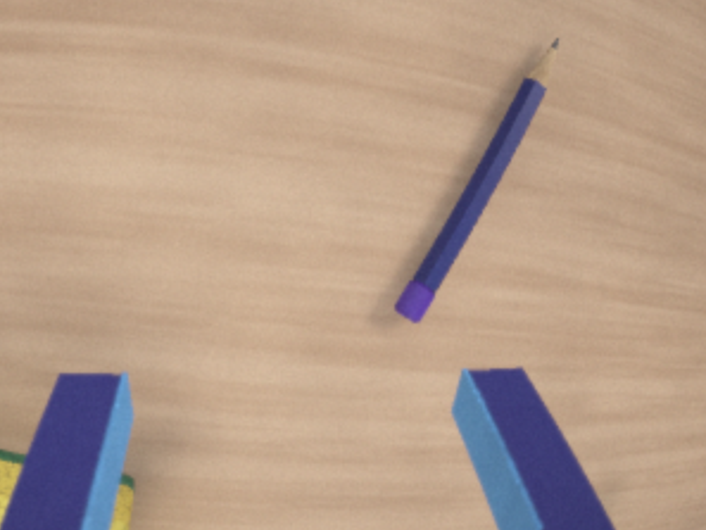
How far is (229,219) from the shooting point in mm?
153

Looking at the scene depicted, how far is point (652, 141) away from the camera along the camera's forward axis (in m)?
0.195

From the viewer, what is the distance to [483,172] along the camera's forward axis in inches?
6.55

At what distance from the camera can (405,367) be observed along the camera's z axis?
0.565ft

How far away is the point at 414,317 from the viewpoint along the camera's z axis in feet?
0.531

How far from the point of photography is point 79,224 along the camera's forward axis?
141 millimetres

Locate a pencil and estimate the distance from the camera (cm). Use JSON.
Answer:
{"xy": [476, 193], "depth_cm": 16.5}

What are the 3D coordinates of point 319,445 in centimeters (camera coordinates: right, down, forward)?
(-0.9, 5.4, 16.7)

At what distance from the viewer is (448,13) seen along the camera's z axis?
167mm

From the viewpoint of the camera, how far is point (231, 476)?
16.0cm

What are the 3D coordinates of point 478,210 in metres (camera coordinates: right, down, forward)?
(0.037, -0.016, 0.166)
